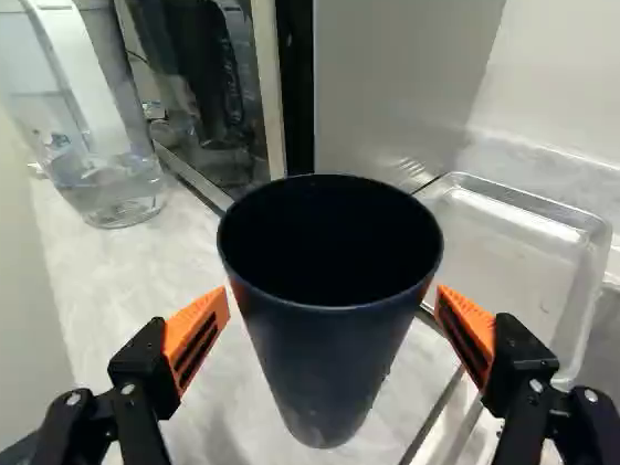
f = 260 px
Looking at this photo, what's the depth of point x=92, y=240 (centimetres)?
37.1cm
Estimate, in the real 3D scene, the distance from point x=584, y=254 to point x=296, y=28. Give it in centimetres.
41.5cm
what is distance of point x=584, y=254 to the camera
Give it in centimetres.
30.2cm
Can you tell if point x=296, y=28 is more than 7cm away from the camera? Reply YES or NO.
YES
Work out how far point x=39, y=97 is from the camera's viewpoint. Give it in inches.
10.5in
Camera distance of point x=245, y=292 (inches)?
3.3in
